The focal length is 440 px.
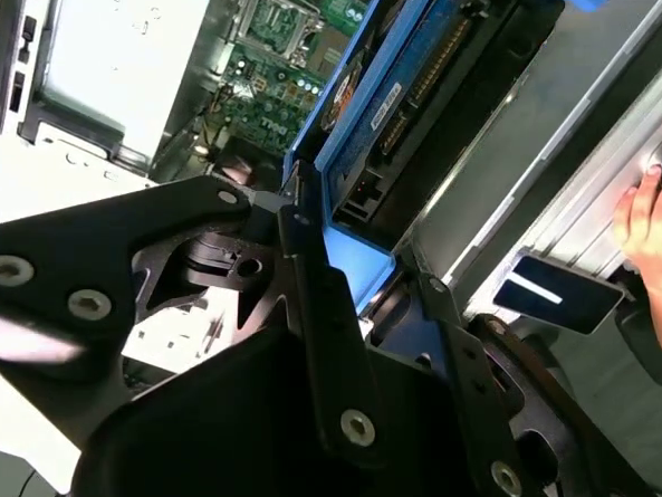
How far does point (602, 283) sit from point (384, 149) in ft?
1.784

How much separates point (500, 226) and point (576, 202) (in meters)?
0.249

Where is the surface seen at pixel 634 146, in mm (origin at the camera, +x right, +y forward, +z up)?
(330, 480, 110)

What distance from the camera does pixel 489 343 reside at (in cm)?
11.9

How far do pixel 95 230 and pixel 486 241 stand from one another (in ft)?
0.980

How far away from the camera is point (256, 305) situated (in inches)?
4.30

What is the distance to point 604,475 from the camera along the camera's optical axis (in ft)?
0.289

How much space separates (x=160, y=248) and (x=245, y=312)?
0.098ft

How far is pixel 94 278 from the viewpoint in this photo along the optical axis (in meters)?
0.069

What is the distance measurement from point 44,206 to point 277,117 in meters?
0.218

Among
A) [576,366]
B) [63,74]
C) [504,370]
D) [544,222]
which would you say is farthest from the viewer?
[576,366]

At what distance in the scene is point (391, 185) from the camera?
13.2 centimetres

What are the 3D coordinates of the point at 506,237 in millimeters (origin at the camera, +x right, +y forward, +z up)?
(129, 327, 8)

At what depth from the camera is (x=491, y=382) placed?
0.295ft

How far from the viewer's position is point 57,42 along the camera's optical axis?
260 mm

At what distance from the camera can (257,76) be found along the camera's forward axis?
41.0 centimetres

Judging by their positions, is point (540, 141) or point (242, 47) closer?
point (540, 141)

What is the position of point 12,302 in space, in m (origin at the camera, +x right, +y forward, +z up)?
(-0.044, 0.060, -0.007)

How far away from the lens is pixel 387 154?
12.9cm

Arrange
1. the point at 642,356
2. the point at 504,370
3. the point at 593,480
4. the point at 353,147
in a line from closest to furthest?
the point at 593,480
the point at 504,370
the point at 353,147
the point at 642,356

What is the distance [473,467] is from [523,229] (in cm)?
28.4

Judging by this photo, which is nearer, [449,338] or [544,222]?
[449,338]

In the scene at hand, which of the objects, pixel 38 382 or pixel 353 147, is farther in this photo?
pixel 353 147
